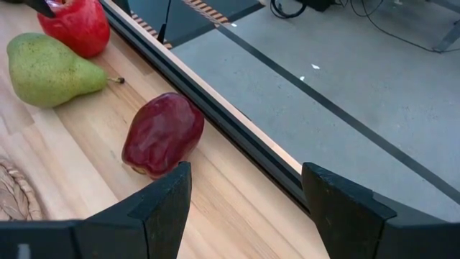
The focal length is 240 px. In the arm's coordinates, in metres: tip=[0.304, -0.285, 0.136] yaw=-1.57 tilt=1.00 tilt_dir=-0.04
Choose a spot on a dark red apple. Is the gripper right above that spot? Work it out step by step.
Dark red apple: pixel (162, 133)
Where the gripper would land: (230, 237)
Error right in the image ≈ -0.065 m
Error up in the image ≈ 0.072 m
Image right, in the arm's axes = (cos(yaw), sin(yaw)) = (cos(-1.57), sin(-1.57)) = (0.001, -1.000)
Image up, in the arm's axes = (-sin(yaw), cos(yaw)) = (1.000, 0.001)
Move = error right * image right + error up * image up = -0.065 * (0.001, -1.000) + 0.072 * (1.000, 0.001) = (0.072, 0.065) m
New position = tip + move = (0.304, -0.285) + (0.072, 0.065) = (0.376, -0.220) m
Distance to move = sqrt(0.072^2 + 0.065^2) = 0.097 m
Lined up (within 0.02 m)? 0.097 >= 0.02, so no
